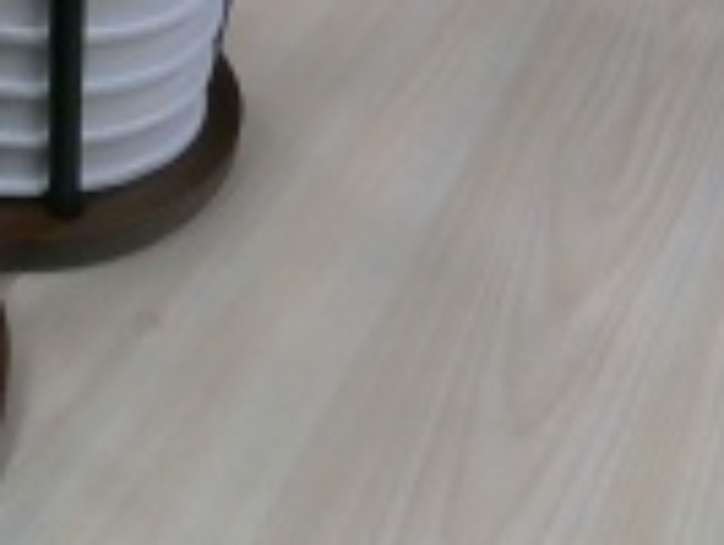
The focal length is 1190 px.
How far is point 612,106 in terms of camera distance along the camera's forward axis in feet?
1.169

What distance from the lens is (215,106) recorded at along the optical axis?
0.954 ft

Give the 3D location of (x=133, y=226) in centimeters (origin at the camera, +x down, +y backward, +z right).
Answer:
(-1.0, -25.7, -5.1)

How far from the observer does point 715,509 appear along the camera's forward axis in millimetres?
256

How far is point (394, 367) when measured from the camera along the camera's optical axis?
26.1cm

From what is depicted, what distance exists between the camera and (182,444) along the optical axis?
0.761 ft

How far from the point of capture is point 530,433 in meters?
0.258

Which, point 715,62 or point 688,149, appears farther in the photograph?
point 715,62

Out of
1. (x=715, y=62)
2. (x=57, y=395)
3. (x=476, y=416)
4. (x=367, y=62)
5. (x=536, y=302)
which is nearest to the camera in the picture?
(x=57, y=395)

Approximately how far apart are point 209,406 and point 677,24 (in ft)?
0.780

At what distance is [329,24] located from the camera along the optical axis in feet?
1.142

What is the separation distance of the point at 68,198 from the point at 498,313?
10.3 cm

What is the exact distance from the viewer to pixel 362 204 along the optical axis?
29.6 centimetres

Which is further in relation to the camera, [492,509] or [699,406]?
[699,406]

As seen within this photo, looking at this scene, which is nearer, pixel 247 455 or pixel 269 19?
pixel 247 455

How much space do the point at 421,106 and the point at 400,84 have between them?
0.010m

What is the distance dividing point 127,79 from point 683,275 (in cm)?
15.2

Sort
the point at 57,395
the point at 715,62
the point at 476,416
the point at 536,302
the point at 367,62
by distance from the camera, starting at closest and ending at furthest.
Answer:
the point at 57,395, the point at 476,416, the point at 536,302, the point at 367,62, the point at 715,62

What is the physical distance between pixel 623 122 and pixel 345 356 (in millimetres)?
137

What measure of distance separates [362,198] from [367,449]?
76mm

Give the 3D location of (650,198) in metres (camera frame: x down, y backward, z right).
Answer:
(-0.020, -0.328, 0.077)

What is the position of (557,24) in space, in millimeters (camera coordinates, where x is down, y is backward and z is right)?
(-79, -380, 62)

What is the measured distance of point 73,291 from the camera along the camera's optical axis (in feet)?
0.826
